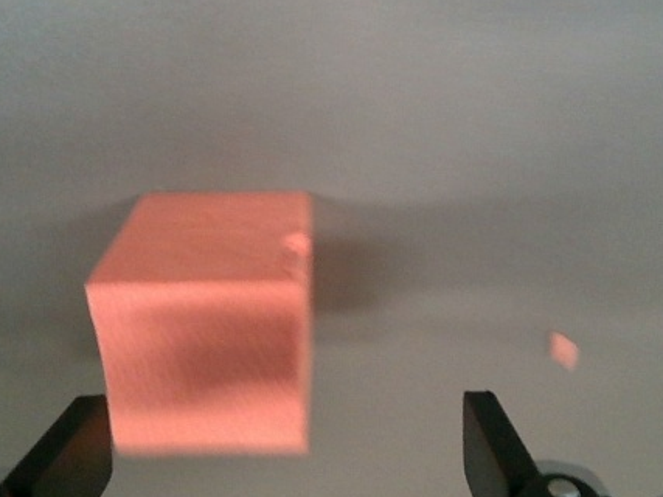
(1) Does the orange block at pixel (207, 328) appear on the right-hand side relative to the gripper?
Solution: No
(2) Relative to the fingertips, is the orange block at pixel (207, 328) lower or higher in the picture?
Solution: Higher
